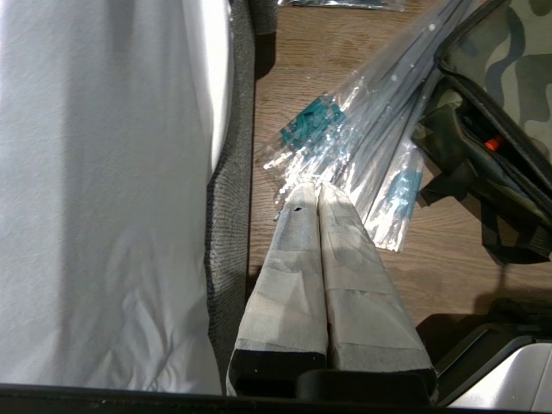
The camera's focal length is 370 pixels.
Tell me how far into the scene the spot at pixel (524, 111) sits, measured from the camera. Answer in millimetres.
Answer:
470 millimetres
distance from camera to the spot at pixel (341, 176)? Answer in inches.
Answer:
23.9 inches
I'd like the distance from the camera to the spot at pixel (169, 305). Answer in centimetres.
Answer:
21.0 centimetres
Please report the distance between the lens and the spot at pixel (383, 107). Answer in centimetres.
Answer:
61.8 centimetres
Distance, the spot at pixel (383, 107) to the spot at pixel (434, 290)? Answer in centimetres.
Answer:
32.1 centimetres
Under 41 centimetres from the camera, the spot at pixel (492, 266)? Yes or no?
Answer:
no
